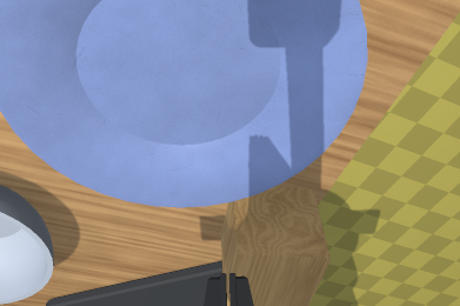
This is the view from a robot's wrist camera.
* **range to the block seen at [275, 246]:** 24.1 centimetres
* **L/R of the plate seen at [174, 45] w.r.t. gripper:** Left
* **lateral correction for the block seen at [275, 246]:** Right 2.7 centimetres
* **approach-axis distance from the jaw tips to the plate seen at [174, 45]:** 12.0 centimetres
